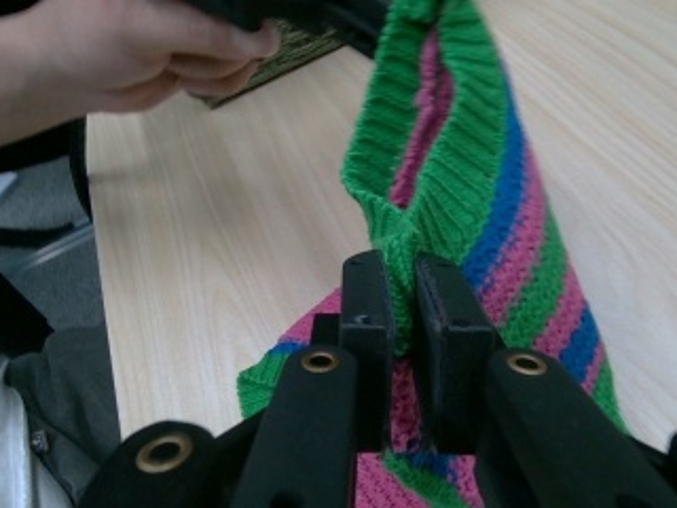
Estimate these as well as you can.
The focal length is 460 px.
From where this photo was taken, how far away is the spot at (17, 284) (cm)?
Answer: It's roughly 136.9 centimeters from the lens.
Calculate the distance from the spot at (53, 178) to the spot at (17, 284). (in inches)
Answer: Estimated: 16.6 inches.
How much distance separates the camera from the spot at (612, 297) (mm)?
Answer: It's about 201 millimeters away.
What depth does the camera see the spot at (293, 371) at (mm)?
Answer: Maybe 69 millimeters.
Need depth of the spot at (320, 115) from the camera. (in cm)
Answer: Around 32.5 centimeters.
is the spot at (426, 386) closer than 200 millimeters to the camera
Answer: Yes.
